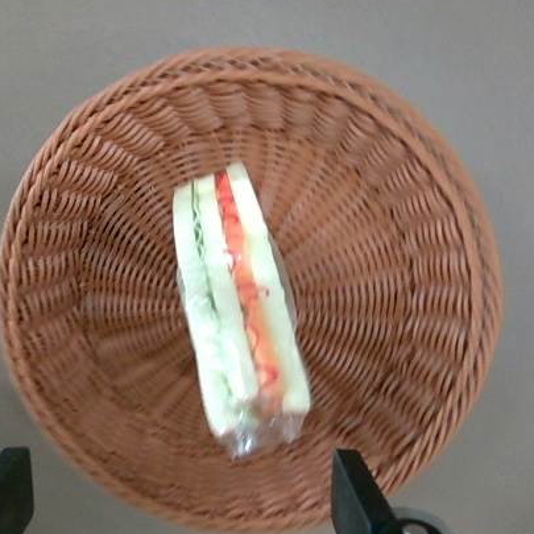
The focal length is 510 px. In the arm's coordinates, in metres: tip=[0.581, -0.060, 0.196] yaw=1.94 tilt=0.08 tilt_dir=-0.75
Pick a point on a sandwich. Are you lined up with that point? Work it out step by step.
Sandwich: at (236, 313)
Going straight down, the gripper lands at: (208, 374)
Gap right in the picture ≈ 0.012 m
Gap up in the picture ≈ 0.025 m
Picture right, in the arm's axes = (cos(yaw), sin(yaw)) = (cos(1.94), sin(1.94)) = (-0.361, 0.933)
Picture up, in the arm's axes = (-sin(yaw), cos(yaw)) = (-0.933, -0.361)
Move = gap right × picture right + gap up × picture up = 0.012 × (-0.361, 0.933) + 0.025 × (-0.933, -0.361) = (-0.028, 0.002) m
Target = tip + move = (0.581, -0.060) + (-0.028, 0.002) = (0.553, -0.058) m
Length of the move = √((-0.028)² + 0.002²) = 0.028 m
Lined up (within 0.02 m)? 0.028 ≥ 0.02, so no
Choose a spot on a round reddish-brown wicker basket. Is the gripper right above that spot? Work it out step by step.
Round reddish-brown wicker basket: at (77, 367)
Going straight down, the gripper lands at: (208, 374)
Gap right in the picture ≈ -0.098 m
Gap up in the picture ≈ -0.033 m
Picture right, in the arm's axes = (cos(yaw), sin(yaw)) = (cos(1.94), sin(1.94)) = (-0.361, 0.933)
Picture up, in the arm's axes = (-sin(yaw), cos(yaw)) = (-0.933, -0.361)
Move = gap right × picture right + gap up × picture up = -0.098 × (-0.361, 0.933) + (-0.033) × (-0.933, -0.361) = (0.066, -0.080) m
Target = tip + move = (0.581, -0.060) + (0.066, -0.080) = (0.647, -0.140) m
Length of the move = √(0.066² + (-0.080)²) = 0.104 m
Lined up (within 0.02 m)? 0.104 ≥ 0.02, so no
